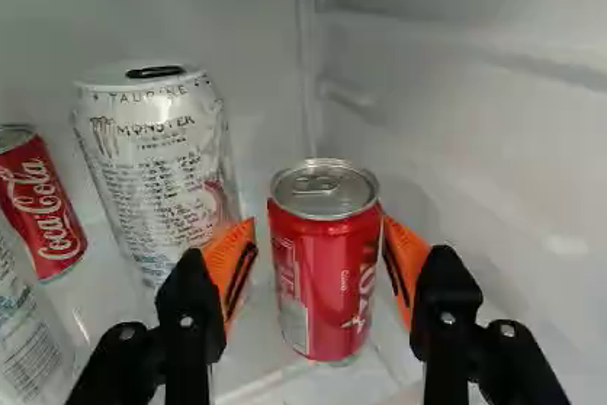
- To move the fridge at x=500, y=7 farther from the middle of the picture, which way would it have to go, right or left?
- Right
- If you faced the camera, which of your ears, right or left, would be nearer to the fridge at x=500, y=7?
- Left
